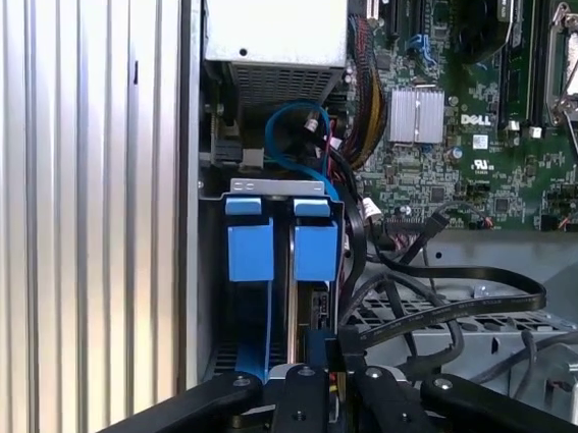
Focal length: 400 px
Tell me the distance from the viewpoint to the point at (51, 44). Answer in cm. 32
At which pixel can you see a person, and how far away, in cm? Not in the image.
